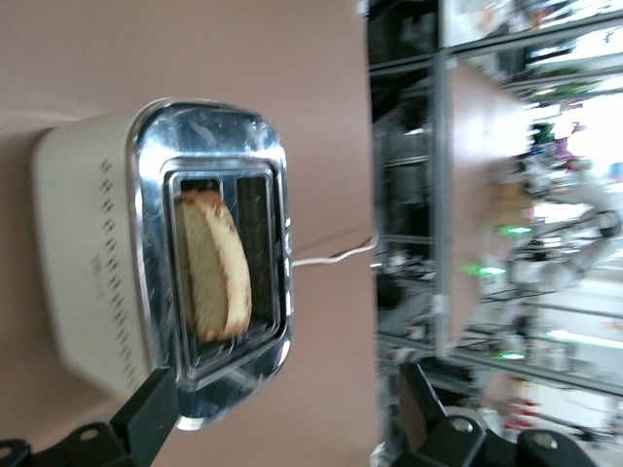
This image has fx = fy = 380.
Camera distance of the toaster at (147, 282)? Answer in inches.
10 inches
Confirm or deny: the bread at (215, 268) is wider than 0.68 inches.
yes
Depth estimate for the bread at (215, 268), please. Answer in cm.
26 centimeters
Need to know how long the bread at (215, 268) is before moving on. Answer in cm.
11 centimeters
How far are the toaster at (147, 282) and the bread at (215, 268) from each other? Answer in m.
0.04 meters
